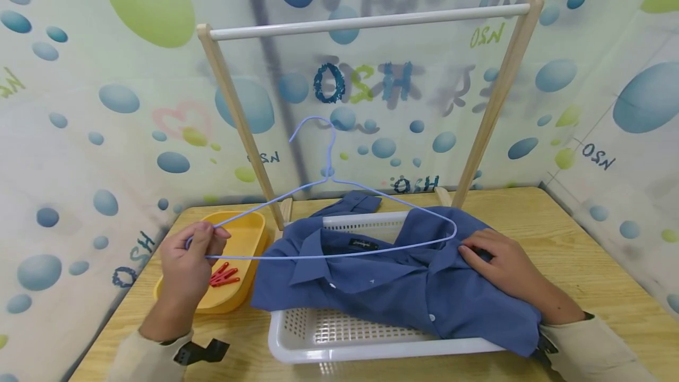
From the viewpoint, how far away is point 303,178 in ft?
2.148

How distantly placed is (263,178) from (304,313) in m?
0.284

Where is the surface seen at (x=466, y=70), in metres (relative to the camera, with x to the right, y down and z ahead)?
(0.244, -0.268, 0.506)

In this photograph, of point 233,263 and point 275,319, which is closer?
point 275,319

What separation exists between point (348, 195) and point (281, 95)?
32.7cm

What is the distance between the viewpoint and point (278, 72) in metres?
0.464

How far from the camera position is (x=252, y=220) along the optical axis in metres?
0.578

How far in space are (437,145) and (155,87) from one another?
619mm

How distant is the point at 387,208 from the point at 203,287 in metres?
0.454

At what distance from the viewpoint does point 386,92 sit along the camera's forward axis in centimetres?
53.1

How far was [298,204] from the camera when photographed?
69.5cm

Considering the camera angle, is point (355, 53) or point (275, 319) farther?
point (355, 53)

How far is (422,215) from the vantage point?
1.622 ft

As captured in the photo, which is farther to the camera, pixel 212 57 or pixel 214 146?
pixel 214 146

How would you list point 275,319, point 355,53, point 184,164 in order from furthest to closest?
1. point 184,164
2. point 355,53
3. point 275,319

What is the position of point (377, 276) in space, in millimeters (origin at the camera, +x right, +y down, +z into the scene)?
(49, 145, 383)

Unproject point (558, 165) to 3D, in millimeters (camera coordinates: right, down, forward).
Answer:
(542, -71, 641)

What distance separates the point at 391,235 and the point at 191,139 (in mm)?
508

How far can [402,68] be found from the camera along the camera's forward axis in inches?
19.42

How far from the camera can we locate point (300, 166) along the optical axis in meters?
0.632

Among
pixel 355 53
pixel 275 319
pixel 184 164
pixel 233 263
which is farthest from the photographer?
pixel 184 164

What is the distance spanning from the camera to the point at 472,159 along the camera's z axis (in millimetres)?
495

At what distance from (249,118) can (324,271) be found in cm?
38.3
